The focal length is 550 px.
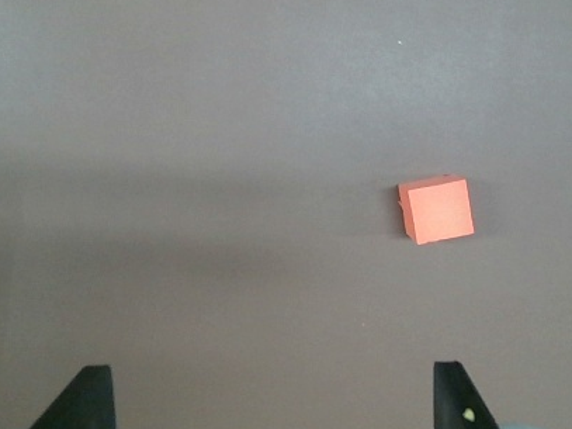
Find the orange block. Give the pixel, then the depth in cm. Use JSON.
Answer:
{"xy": [439, 208], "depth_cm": 55.8}

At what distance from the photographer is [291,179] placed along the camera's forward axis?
24.36 inches

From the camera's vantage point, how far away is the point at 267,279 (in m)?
0.641

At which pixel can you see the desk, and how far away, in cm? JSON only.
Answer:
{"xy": [281, 44], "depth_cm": 59.1}

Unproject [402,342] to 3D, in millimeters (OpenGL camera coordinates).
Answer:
(138, -150, -649)

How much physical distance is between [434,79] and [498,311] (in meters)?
0.281

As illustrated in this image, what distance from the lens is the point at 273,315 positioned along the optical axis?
25.55 inches

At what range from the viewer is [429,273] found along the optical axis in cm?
63.2

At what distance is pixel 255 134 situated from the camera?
0.611 meters

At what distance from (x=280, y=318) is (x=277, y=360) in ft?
0.171

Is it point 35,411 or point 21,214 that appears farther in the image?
point 35,411

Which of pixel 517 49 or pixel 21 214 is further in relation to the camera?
pixel 21 214

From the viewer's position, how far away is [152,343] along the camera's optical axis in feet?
2.169

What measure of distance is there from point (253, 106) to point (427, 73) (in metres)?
0.198

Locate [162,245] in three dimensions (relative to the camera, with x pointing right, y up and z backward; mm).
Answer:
(-142, -35, -639)

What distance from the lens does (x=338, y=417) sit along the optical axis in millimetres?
670

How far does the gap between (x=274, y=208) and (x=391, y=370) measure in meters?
0.238

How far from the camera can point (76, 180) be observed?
629 millimetres

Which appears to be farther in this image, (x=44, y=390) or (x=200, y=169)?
(x=44, y=390)
